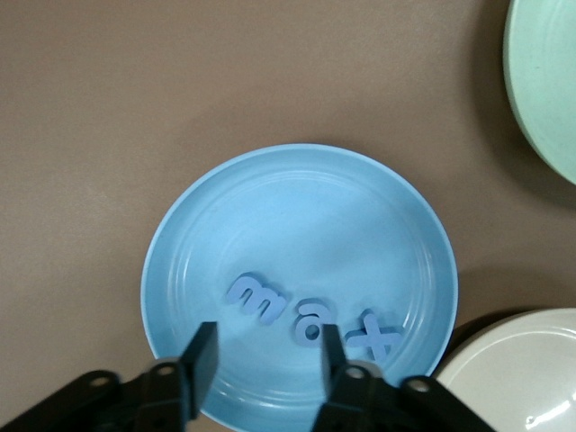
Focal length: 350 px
Question: What's the move from fingertips to the blue plate at <297, 199>, per gripper axis? Roughly is fine.
Answer: 1 cm right, 7 cm up, 7 cm forward.

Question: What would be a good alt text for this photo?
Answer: A robot gripper reaches over a blue plate holding the blue letters m, a and x, with parts of a green plate and a white plate at the right.

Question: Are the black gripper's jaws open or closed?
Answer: Open

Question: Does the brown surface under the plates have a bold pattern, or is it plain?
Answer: It is plain, with no bold pattern.

